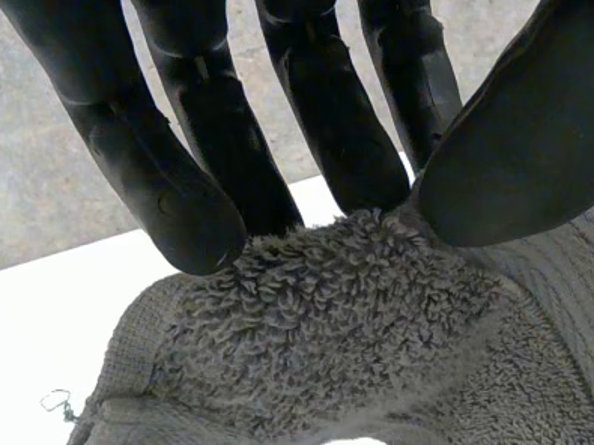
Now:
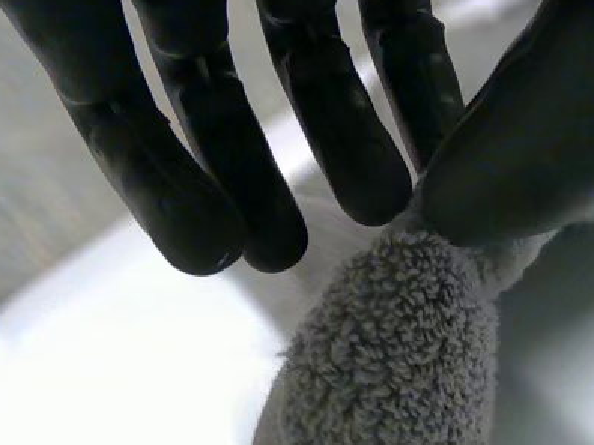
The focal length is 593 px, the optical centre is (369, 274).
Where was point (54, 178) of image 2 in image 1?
[9, 187]
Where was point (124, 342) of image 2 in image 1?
[8, 413]
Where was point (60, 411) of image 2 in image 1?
out of view
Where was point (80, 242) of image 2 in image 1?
[15, 259]
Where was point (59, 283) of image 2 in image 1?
out of view
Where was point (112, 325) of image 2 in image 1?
[4, 384]
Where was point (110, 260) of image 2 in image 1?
[36, 295]
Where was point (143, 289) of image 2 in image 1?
[55, 350]
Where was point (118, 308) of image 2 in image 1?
[19, 364]
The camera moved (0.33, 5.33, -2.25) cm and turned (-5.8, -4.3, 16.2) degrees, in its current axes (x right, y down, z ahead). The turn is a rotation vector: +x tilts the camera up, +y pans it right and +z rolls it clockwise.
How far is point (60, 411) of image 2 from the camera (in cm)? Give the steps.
Same point in image 1: out of view, so can't triangulate
Depth by eye ≈ 35.6 cm
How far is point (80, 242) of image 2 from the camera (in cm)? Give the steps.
Same point in image 1: (15, 259)
Lens distortion: small
With the camera's turn undone = (15, 259) rotated by (5.8, 4.3, -16.2) degrees = (74, 291)
Parallax in y = 291 - 242 = 49 px
Pixels from centre = 291 - 274 = 17 px
Depth = (focal length × move down - pixels from centre × move ahead) / parallax = (593 × 5.33 - 17 × (-2.25)) / 49 = (3160.69 - (-38.25)) / 49 = 3198.94 / 49 = 65.3 cm
